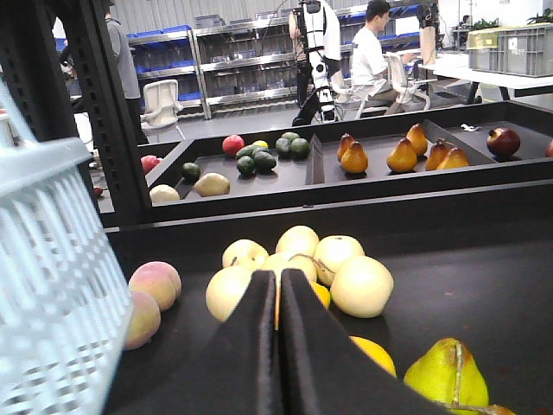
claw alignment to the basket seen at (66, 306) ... 150 millimeters left, 117 millimeters down
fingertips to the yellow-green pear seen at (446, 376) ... 331 millimeters
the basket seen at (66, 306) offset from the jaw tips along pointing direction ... 162 millimeters
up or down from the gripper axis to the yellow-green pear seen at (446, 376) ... down
